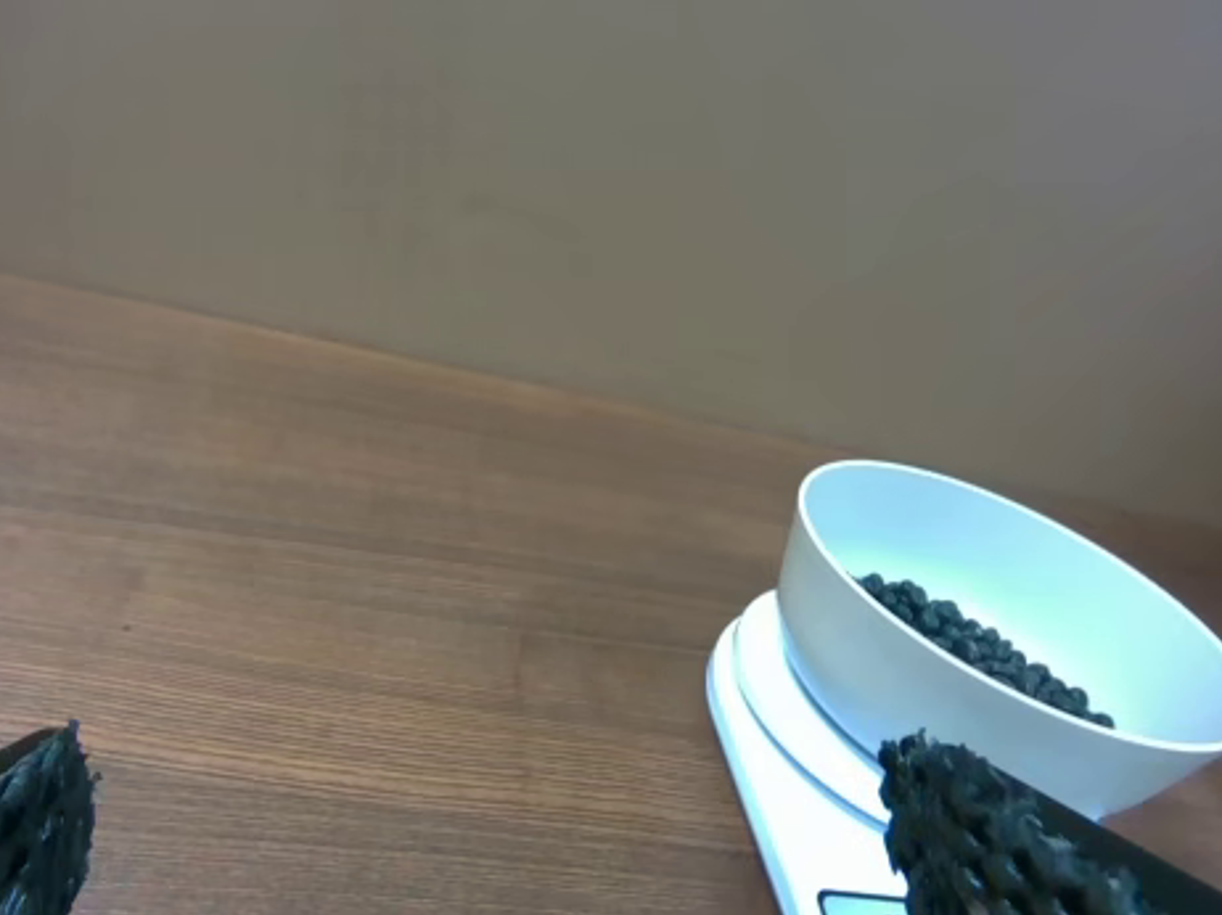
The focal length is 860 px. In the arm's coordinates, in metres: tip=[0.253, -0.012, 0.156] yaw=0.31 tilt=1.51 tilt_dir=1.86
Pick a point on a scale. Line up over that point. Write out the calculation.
Scale: pixel (786, 755)
Where the gripper would land: below the picture
Error right in the picture ≈ 0.144 m
Error up in the picture ≈ 0.162 m
Picture right, in the arm's axes = (cos(yaw), sin(yaw)) = (cos(0.31), sin(0.31)) = (0.952, 0.305)
Picture up, in the arm's axes = (-sin(yaw), cos(yaw)) = (-0.305, 0.952)
Move = error right · picture right + error up · picture up = 0.144 · (0.952, 0.305) + 0.162 · (-0.305, 0.952) = (0.088, 0.198) m
New position = tip + move = (0.253, -0.012) + (0.088, 0.198) = (0.341, 0.186) m
Distance to move = √(0.088² + 0.198²) = 0.217 m
Lined up to begin with (within 0.02 m)? 0.217 ≥ 0.02, so no
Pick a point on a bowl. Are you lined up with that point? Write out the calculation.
Bowl: pixel (1017, 638)
Where the gripper would land: below the picture
Error right in the picture ≈ 0.269 m
Error up in the picture ≈ 0.236 m
Picture right, in the arm's axes = (cos(yaw), sin(yaw)) = (cos(0.31), sin(0.31)) = (0.952, 0.305)
Picture up, in the arm's axes = (-sin(yaw), cos(yaw)) = (-0.305, 0.952)
Move = error right · picture right + error up · picture up = 0.269 · (0.952, 0.305) + 0.236 · (-0.305, 0.952) = (0.184, 0.307) m
New position = tip + move = (0.253, -0.012) + (0.184, 0.307) = (0.437, 0.295) m
Distance to move = √(0.184² + 0.307²) = 0.358 m
Lined up (within 0.02 m)? 0.358 ≥ 0.02, so no
